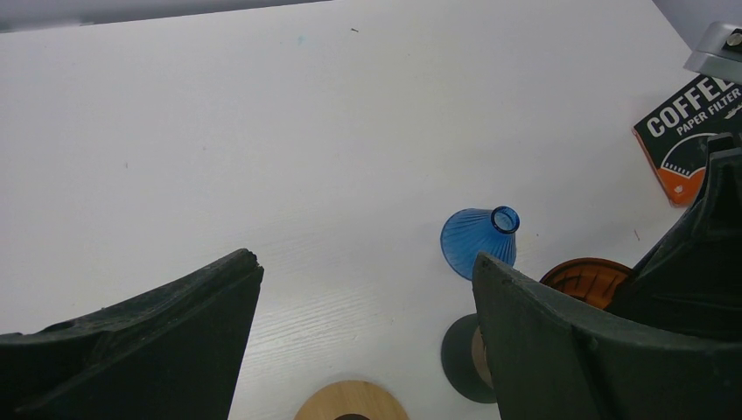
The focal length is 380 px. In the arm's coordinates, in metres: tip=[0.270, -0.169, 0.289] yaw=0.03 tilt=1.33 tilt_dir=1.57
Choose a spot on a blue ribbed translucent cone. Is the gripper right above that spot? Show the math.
Blue ribbed translucent cone: pixel (478, 231)
Spot straight below the gripper: (343, 342)
Gap right in the picture ≈ 0.139 m
Gap up in the picture ≈ 0.111 m
Picture right, in the arm's axes = (cos(yaw), sin(yaw)) = (cos(0.03), sin(0.03)) = (1.000, 0.030)
Picture up, in the arm's axes = (-sin(yaw), cos(yaw)) = (-0.030, 1.000)
Move = gap right × picture right + gap up × picture up = 0.139 × (1.000, 0.030) + 0.111 × (-0.030, 1.000) = (0.136, 0.115) m
Target = tip + move = (0.270, -0.169) + (0.136, 0.115) = (0.406, -0.054) m
Length of the move = √(0.136² + 0.115²) = 0.178 m
Lined up (within 0.02 m)? 0.178 ≥ 0.02, so no
